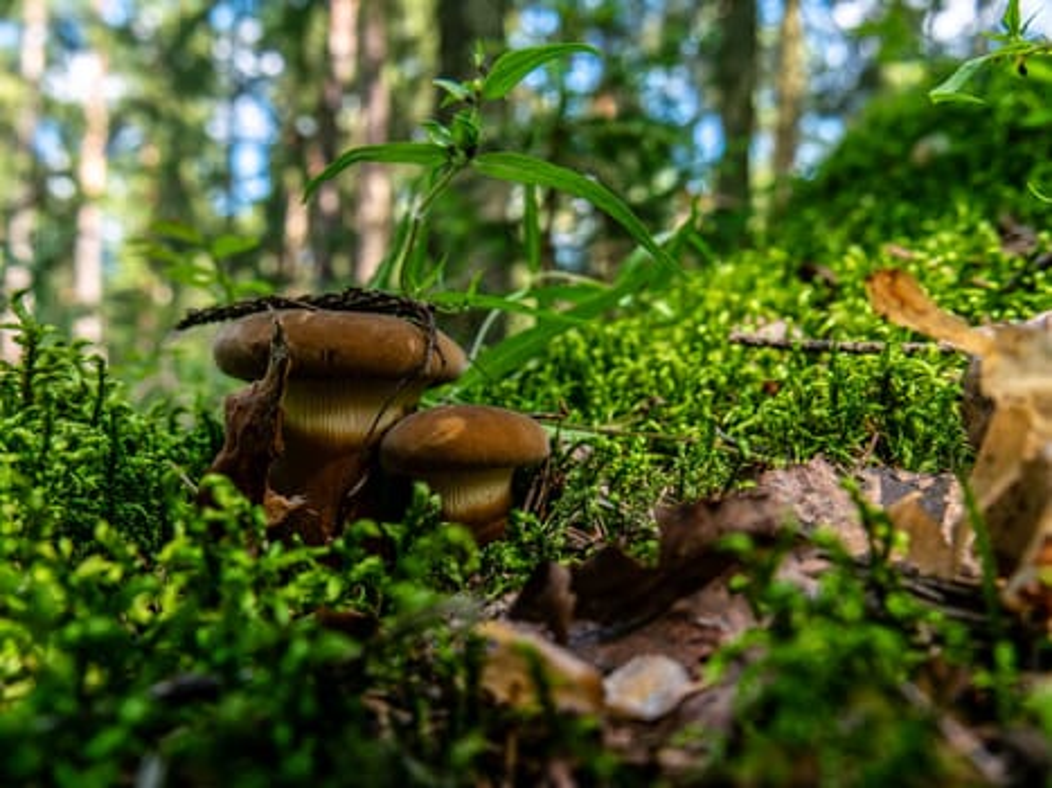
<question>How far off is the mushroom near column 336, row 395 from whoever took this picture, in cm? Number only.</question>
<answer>34.1</answer>
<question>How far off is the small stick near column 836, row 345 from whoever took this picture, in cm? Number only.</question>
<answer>38.9</answer>
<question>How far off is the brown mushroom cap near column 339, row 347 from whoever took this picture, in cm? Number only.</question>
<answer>32.0</answer>
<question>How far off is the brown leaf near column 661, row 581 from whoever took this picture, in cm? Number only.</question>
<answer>26.0</answer>
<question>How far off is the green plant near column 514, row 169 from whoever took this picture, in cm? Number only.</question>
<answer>35.5</answer>
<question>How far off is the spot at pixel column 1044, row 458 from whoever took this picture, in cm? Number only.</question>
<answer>23.4</answer>
